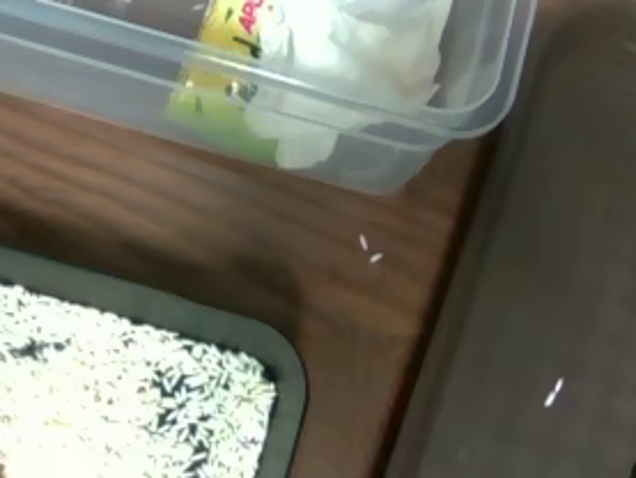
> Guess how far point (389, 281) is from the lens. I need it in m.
0.319 m
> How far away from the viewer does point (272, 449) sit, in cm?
28.9 cm
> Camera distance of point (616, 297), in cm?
32.8 cm
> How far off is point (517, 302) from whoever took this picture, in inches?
12.7 in
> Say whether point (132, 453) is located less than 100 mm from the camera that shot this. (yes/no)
no
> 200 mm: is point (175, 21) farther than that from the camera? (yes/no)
yes
